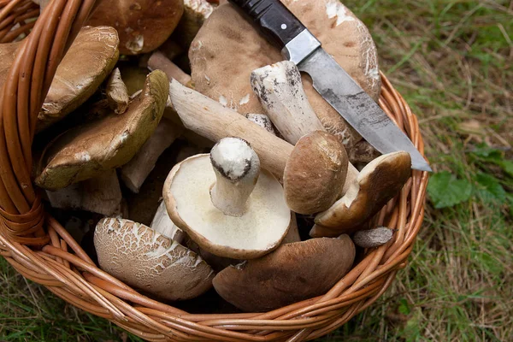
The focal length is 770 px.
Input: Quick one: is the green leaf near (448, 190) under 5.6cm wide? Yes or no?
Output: yes
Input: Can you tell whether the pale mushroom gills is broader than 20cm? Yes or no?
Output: no
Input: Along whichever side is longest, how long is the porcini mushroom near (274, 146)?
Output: 16.1cm
